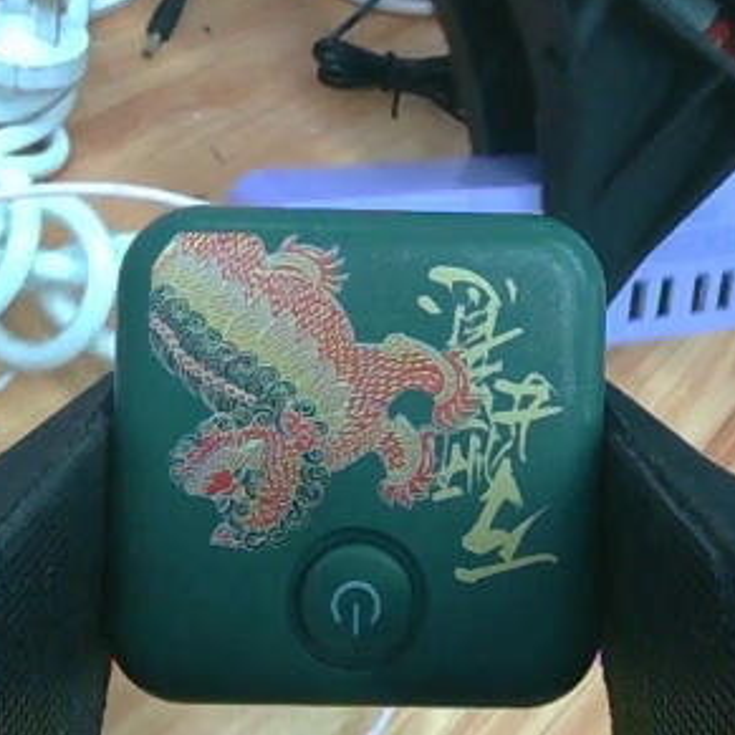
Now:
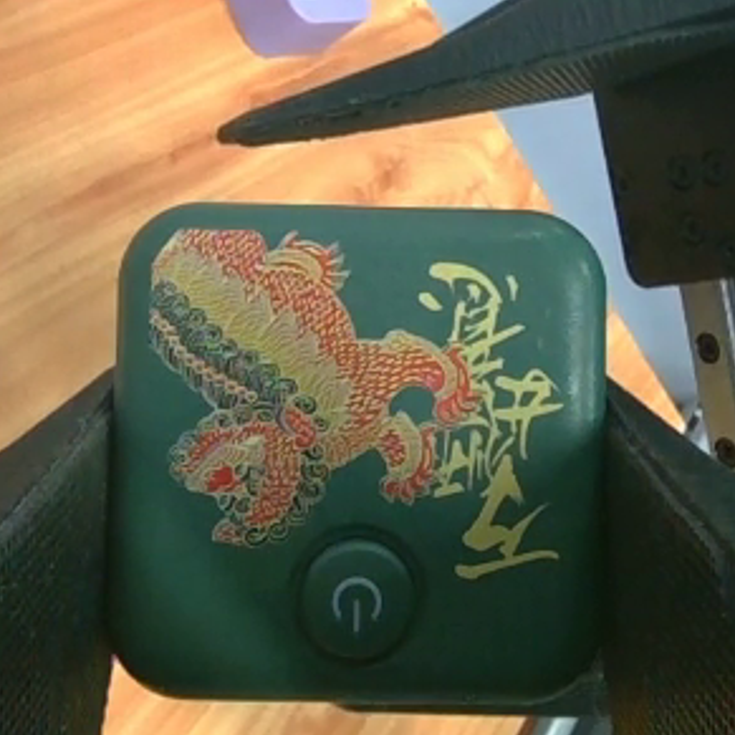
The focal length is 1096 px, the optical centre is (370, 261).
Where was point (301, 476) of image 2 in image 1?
moved
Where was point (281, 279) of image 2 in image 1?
moved
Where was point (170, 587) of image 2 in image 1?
moved
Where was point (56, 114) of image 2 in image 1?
out of view
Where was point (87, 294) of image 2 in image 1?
out of view
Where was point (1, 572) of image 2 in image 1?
on the gripper
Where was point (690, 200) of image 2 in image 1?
out of view
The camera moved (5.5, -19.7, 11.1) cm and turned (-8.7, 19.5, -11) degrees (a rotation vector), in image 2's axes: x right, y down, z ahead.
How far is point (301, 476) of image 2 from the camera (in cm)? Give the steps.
Match in image 1: it moved, so can't triangulate
Depth by eye ≈ 11.8 cm
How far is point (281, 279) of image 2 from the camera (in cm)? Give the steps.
Match in image 1: it moved, so can't triangulate
Depth by eye ≈ 12.0 cm
